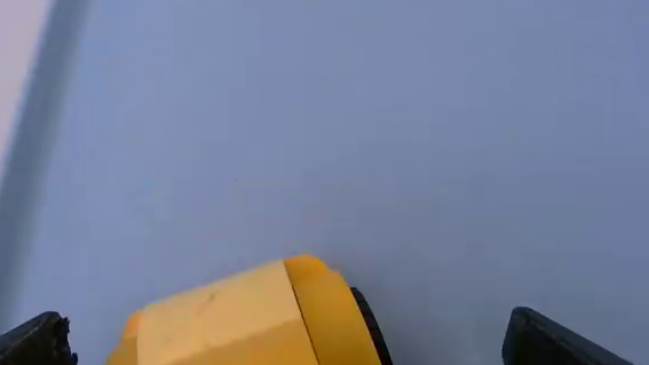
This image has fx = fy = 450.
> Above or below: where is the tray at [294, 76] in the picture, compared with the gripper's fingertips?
In the picture, the tray at [294, 76] is above the gripper's fingertips.
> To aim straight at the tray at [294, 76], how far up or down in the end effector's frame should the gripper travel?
3.4 cm up.
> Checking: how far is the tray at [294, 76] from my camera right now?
Its depth is about 15.6 cm.
